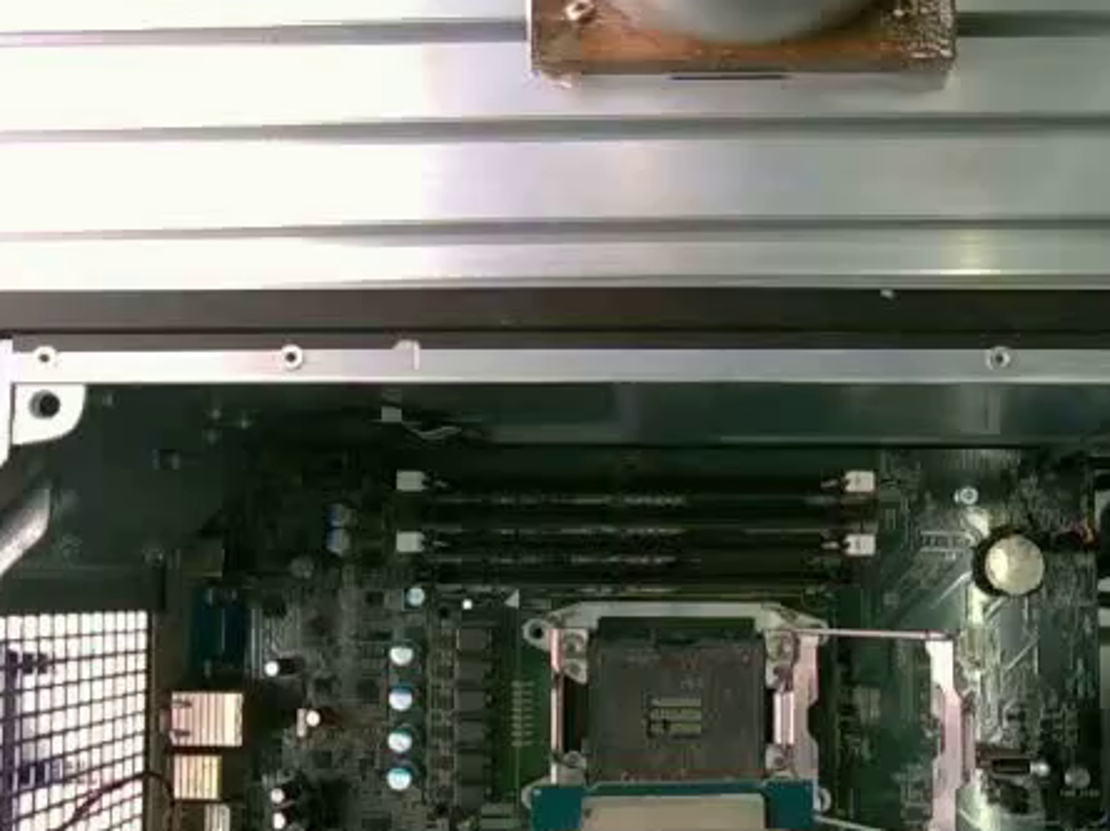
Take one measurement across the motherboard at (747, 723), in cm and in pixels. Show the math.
Real size ≈ 28.2 cm
Endpoints: (240, 718), (1098, 727)
Size in the image = √((1098 − 240)² + (727 − 718)²) = 858 px
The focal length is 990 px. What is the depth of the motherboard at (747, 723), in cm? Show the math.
Depth = focal length × real size ÷ size in the image = 990 × 28.2 ÷ 858 = 32.5 cm
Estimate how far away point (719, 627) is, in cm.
33.4
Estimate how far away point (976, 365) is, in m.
0.19
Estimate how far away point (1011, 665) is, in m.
0.33
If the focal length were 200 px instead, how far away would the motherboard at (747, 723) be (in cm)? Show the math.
Depth = focal length × real size ÷ size in the image = 200 × 28.2 ÷ 858 = 6.6 cm
